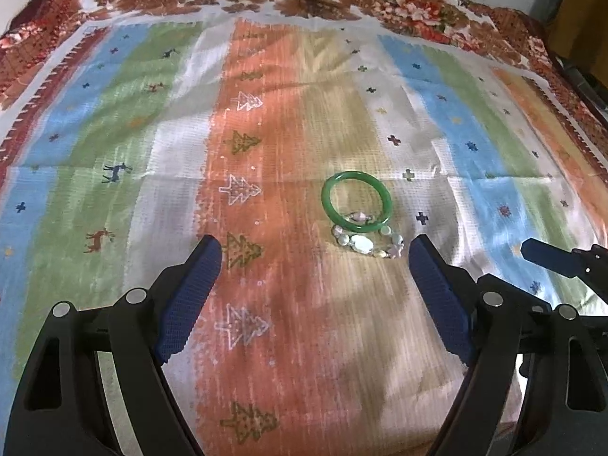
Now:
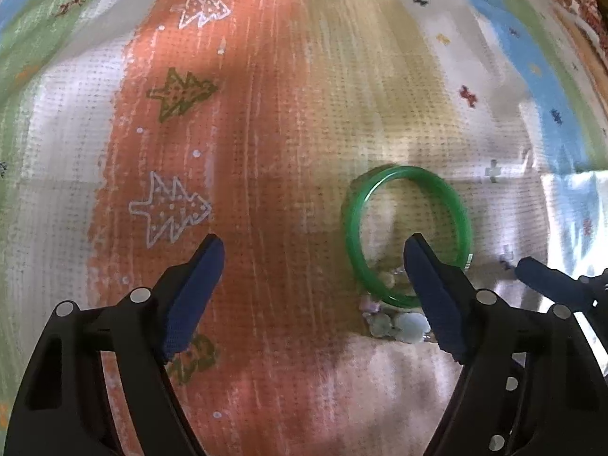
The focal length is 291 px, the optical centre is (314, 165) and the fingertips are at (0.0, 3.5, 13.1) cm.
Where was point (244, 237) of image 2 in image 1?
[277, 201]
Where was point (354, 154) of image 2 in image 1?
[327, 167]
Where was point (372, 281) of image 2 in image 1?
[338, 220]
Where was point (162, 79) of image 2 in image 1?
[230, 135]
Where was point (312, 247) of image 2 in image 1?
[309, 205]
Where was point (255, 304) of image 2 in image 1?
[282, 229]
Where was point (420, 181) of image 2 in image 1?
[361, 179]
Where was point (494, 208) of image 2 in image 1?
[409, 193]
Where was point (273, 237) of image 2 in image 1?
[291, 201]
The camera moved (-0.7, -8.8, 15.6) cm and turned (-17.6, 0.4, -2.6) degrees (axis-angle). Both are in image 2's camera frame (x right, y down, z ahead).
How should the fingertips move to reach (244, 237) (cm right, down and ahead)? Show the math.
Match in image 1: (277, 201)
Lens distortion: small
Corrected for the turn = (277, 201) rotated by (17.6, -0.4, 2.6) degrees = (275, 109)
Shift in y = 109 - 237 = -128 px
Pixels from centre = 109 - 165 = -56 px
Depth = (focal length * move down - pixels from centre * move ahead) / shift = (291 * (-8.8) - (-56) * 15.6) / (-128) = (-2560.8 - (-873.6)) / (-128) = -1687.2 / (-128) = 13.2 cm
Right of the camera ~ -3.3 cm
Down from the camera ~ 3.4 cm
Offset = (right, down, depth) - fingertips = (-3.3, 3.4, 13.2) - (0.0, 3.5, 13.1) = (-3.3, -0.1, 0.1) cm
Between the fingers? maybe
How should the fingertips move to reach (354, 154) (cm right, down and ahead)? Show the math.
Match in image 1: (327, 167)
Lens distortion: small
Corrected for the turn = (327, 167) rotated by (17.6, -0.4, 2.6) degrees = (328, 76)
Shift in y = 76 - 154 = -78 px
Pixels from centre = 76 - 165 = -89 px
Depth = (focal length * move down - pixels from centre * move ahead) / shift = (291 * (-8.8) - (-89) * 15.6) / (-78) = (-2560.8 - (-1388.4)) / (-78) = -1172.4 / (-78) = 15.0 cm
Right of the camera = (x - centre x) * depth / focal length = (354 - 314) * 15.0 / 291 = 2.1 cm
Down from the camera = (y - centre y) * depth / focal length = (154 - 165) * 15.0 / 291 = -0.6 cm
Offset = (right, down, depth) - fingertips = (2.1, -0.6, 15.0) - (0.0, 3.5, 13.1) = (2.1, -4.1, 1.9) cm
Between the fingers? no
